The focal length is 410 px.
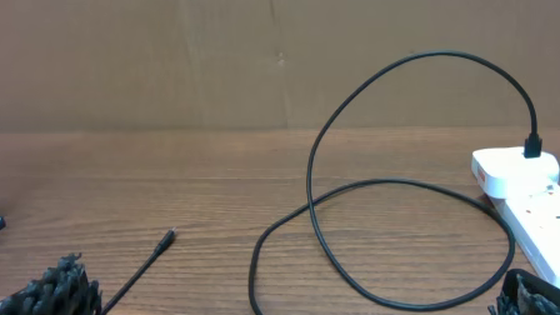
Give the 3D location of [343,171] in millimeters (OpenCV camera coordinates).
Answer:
(81, 18, 514)

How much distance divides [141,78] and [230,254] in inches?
16.16

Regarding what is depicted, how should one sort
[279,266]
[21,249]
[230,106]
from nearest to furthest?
[279,266] → [21,249] → [230,106]

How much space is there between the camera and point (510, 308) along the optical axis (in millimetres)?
90

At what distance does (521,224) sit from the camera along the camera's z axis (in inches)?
13.46

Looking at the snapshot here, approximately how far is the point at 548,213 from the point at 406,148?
8.62 inches

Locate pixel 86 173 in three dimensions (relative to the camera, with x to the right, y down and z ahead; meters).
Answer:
(-0.284, 0.022, 0.618)

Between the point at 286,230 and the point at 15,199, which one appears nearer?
the point at 286,230

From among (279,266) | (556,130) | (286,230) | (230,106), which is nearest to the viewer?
(279,266)

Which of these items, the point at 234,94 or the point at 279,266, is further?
the point at 234,94

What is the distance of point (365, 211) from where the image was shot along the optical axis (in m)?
0.43

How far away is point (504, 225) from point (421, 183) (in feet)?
0.34

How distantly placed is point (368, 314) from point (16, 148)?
0.71 meters

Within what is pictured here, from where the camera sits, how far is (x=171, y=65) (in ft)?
2.18

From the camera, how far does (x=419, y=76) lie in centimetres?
57.1

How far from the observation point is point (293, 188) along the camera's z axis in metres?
0.50

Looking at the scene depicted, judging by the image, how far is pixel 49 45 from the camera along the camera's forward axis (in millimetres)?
710

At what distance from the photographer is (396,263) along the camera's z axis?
360mm

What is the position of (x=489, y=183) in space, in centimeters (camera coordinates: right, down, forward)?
(20.2, 2.5, 38.0)

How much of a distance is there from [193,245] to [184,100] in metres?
0.33

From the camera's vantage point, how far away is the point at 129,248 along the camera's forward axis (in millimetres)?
437

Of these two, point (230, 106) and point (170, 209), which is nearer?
point (170, 209)

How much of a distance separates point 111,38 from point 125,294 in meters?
0.45
